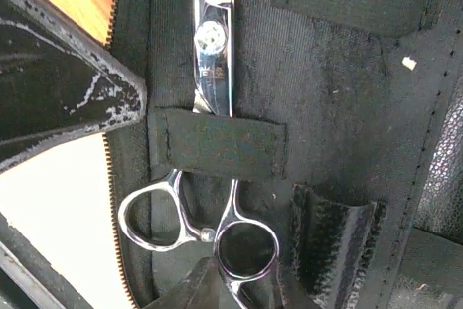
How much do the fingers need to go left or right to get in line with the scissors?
0.6 centimetres left.
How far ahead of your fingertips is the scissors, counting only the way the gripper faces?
3.7 centimetres.
